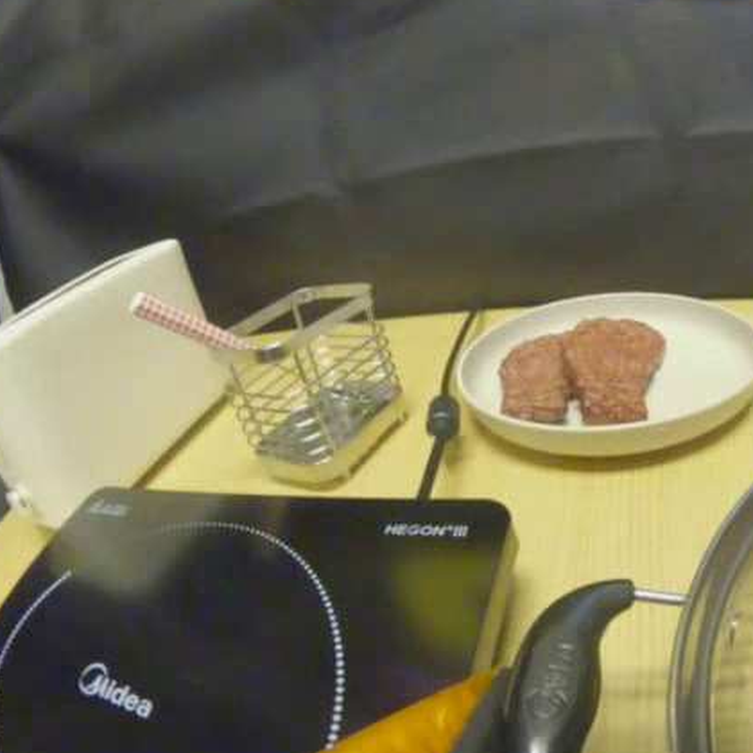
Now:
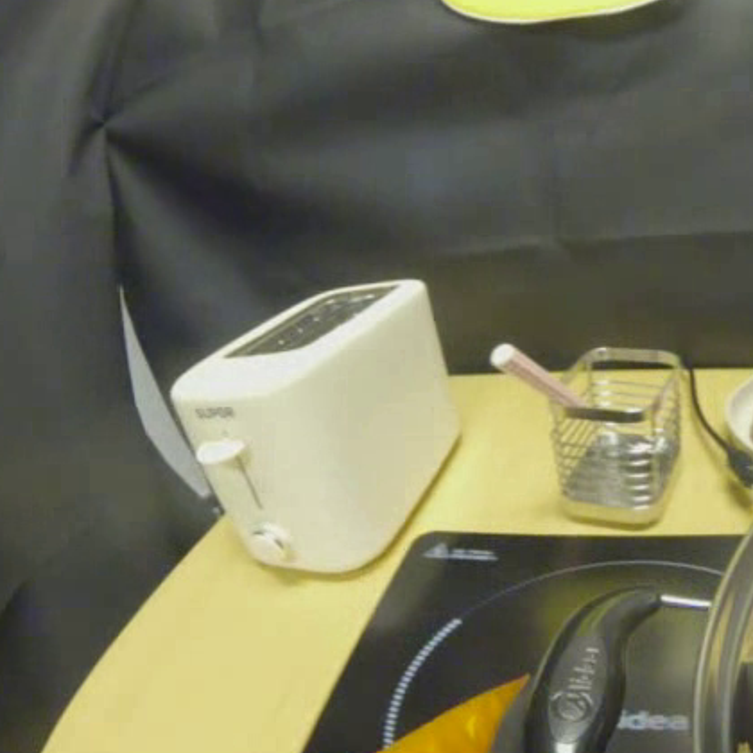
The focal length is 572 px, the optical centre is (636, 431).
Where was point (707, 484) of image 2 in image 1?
[410, 438]
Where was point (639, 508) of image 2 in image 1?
[319, 463]
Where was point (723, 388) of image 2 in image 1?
[506, 332]
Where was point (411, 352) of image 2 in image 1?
[151, 311]
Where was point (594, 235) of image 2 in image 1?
[370, 173]
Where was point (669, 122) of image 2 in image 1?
[443, 43]
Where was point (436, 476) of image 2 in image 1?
[181, 438]
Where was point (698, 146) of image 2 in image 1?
[473, 63]
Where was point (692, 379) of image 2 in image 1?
[471, 323]
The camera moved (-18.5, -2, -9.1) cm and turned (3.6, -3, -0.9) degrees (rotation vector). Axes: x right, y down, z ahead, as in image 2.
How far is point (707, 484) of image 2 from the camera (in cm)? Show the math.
Match in image 1: (410, 438)
Lens distortion: too large to triangulate
Depth ≈ 46.5 cm
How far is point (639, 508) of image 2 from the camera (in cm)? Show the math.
Match in image 1: (319, 463)
Lens distortion: too large to triangulate
Depth ≈ 41.8 cm
